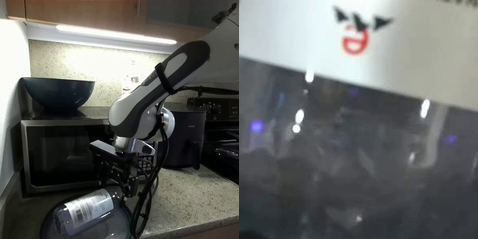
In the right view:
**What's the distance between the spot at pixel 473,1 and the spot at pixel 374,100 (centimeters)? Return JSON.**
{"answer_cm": 2.8}

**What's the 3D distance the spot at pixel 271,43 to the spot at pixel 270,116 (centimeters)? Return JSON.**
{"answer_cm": 1.6}

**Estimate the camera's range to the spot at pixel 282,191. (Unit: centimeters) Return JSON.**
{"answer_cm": 13.1}

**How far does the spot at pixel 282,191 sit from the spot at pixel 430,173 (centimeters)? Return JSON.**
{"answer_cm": 3.2}

